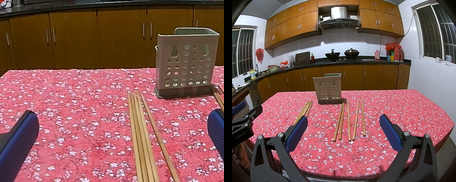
Tell me which of the dark kitchen counter at pixel (158, 0) and the beige perforated utensil holder at pixel (186, 63) is more distant from the lens. Answer: The dark kitchen counter.
Tell me which of point (138, 129) and point (128, 19) is more distant from the lens. Answer: Point (128, 19).
Tell me which of point (112, 46) and the red flowered cloth at pixel (75, 121) is more distant from the lens. Answer: Point (112, 46).
Tell me which of point (57, 71) and point (99, 44) is more distant from the lens. Answer: Point (99, 44).
Tell me the distance from the camera to point (221, 51). Answer: 1.57 m.
depth from camera for point (207, 18) Answer: 1.45 m.
